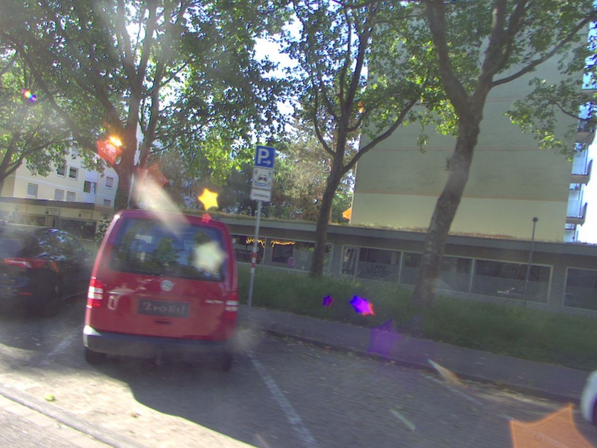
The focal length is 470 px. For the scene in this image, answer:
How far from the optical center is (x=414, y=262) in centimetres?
3354

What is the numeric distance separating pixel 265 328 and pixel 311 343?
3.62ft

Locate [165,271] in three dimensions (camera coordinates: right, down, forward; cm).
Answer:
(-197, 67, 686)

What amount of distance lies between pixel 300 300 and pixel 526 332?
5.19m

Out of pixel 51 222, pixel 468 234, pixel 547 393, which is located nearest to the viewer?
pixel 547 393

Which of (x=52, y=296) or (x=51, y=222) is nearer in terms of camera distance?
(x=52, y=296)

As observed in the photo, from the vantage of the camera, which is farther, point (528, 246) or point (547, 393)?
point (528, 246)

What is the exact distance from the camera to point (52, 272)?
7528mm

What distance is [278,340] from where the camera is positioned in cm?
826

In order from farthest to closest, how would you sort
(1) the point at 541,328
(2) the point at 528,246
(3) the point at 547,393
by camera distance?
(2) the point at 528,246 > (1) the point at 541,328 > (3) the point at 547,393

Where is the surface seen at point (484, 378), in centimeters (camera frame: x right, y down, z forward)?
(267, 215, 690)

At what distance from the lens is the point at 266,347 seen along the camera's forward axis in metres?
7.69

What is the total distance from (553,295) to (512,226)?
4.59m

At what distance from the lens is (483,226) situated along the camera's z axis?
2864 cm

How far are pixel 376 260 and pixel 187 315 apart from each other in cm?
3056

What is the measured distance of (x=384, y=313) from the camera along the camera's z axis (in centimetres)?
1145

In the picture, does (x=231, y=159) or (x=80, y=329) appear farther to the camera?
(x=231, y=159)

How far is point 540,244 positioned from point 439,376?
19.3 meters

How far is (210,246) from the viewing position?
7518 mm

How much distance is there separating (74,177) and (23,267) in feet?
175

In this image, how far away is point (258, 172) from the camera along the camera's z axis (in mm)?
9705

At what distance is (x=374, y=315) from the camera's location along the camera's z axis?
1075 cm

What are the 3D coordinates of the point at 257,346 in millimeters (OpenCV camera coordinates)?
(-671, 1944, 7686)
